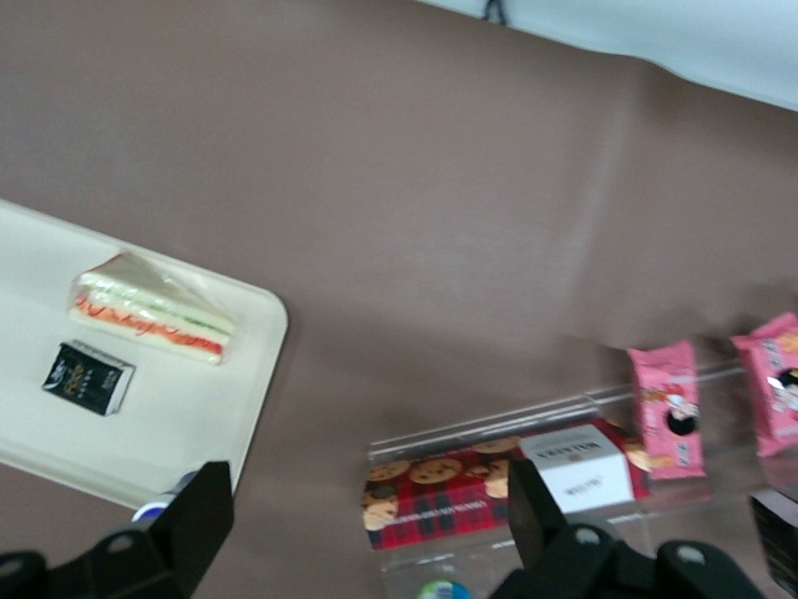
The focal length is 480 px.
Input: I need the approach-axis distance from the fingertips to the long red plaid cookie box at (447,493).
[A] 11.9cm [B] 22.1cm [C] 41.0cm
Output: B
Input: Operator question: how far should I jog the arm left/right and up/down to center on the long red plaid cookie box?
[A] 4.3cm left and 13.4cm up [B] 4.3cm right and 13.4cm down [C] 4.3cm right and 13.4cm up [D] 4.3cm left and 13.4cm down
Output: B
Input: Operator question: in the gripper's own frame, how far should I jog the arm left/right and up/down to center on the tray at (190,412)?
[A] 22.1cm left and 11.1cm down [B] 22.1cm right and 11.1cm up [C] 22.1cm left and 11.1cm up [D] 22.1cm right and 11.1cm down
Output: A
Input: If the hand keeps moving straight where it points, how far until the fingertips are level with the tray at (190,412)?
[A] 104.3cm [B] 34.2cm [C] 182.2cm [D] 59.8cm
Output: B
